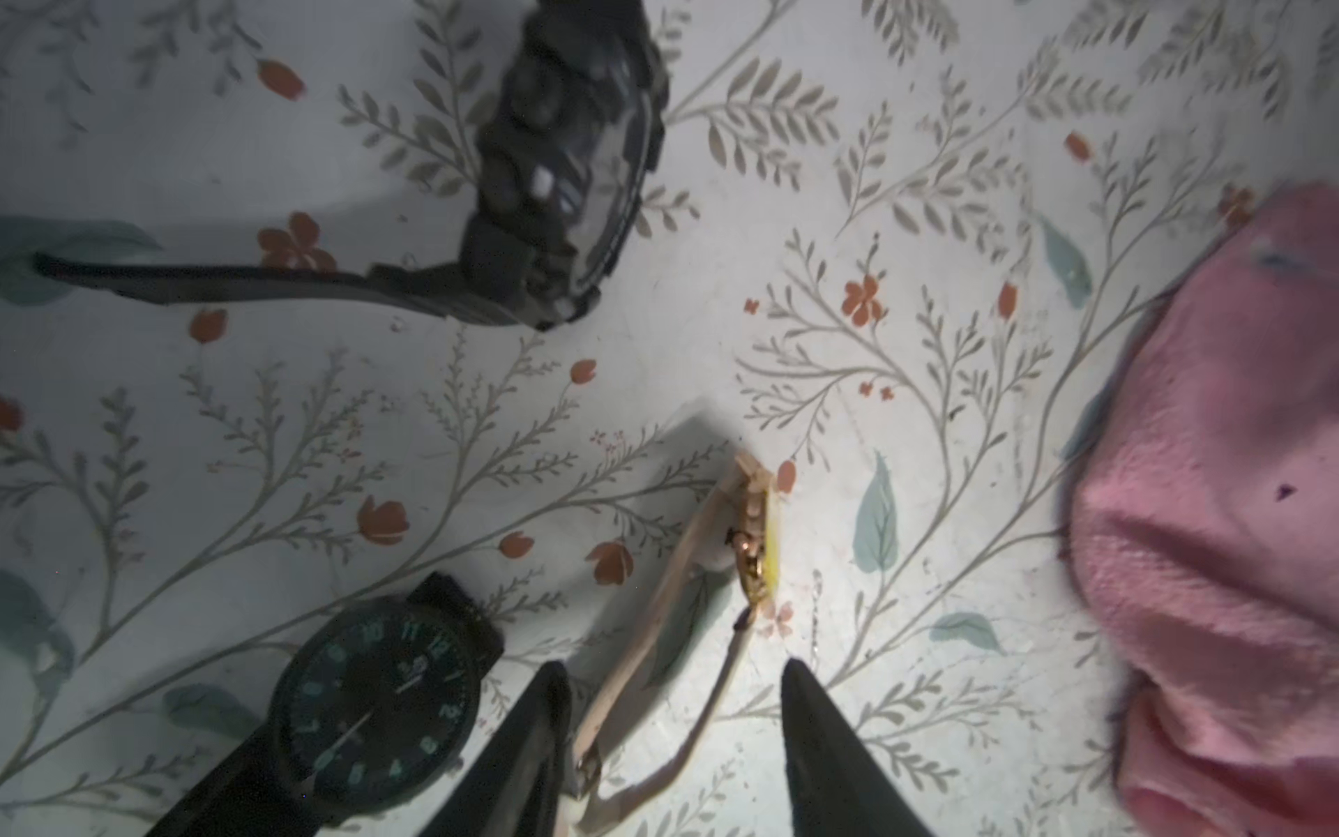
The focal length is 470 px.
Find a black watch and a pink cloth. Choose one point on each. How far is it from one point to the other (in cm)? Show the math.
Black watch: at (374, 704), depth ~ 10.4 cm
Pink cloth: at (1206, 501), depth ~ 13.7 cm
Difference across the image ~ 22.6 cm
Depth difference = 13.7 - 10.4 = 3.3 cm
Straight-line distance = sqrt(difference across the image**2 + depth difference**2) = sqrt(22.6**2 + 3.3**2) = 22.8 cm
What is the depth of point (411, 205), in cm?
11.1
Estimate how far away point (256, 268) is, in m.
0.10
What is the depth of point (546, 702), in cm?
8.5
